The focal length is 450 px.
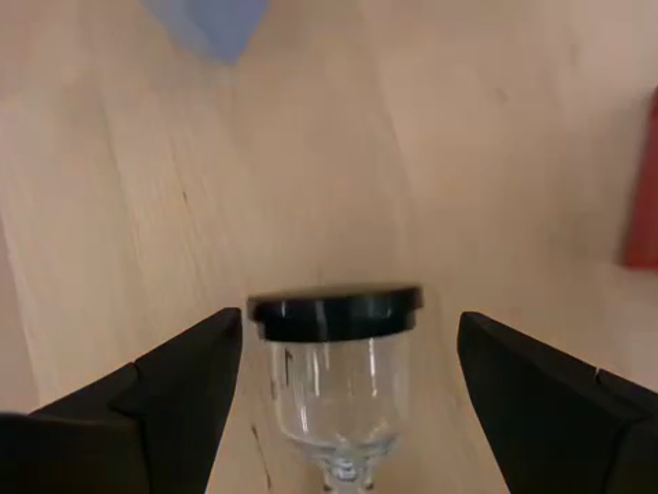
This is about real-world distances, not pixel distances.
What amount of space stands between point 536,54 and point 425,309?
86 millimetres

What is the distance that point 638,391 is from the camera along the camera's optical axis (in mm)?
69

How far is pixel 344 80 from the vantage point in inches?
5.68

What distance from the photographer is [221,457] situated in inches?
5.58

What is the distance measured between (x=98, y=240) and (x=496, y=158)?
134mm

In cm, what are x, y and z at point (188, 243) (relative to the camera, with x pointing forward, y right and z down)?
(14.6, -4.7, -0.1)

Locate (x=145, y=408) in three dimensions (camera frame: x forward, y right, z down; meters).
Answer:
(0.059, -0.025, 0.022)

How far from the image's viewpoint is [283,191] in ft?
0.473

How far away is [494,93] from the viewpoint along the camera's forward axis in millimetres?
140

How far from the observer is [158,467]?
0.062 meters

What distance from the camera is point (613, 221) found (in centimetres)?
13.6

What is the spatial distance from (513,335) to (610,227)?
68mm

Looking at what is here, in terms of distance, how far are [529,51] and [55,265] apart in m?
0.171

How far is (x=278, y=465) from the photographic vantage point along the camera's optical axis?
0.140m
